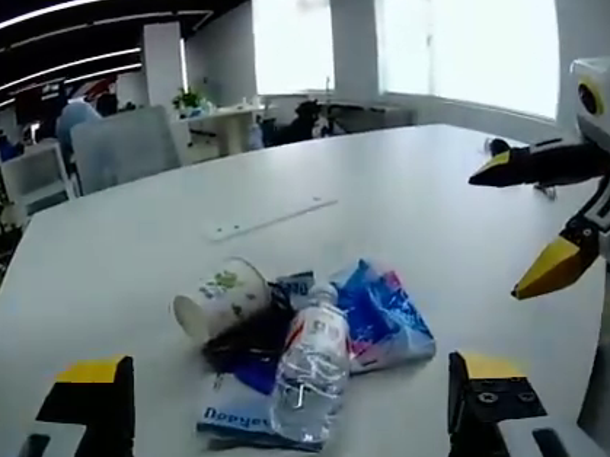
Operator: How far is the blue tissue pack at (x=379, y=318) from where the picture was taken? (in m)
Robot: 0.285 m, roughly.
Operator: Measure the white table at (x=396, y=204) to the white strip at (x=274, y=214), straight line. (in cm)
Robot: roughly 26.1 cm
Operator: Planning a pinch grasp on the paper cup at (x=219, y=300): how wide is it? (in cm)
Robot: 5.4 cm, roughly.
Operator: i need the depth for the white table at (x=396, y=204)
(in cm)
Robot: About 62.7 cm from the camera.
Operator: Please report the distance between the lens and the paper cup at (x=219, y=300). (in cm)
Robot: Close to 27.3 cm.
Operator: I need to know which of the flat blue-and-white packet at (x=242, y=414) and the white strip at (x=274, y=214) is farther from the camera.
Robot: Farther: the white strip
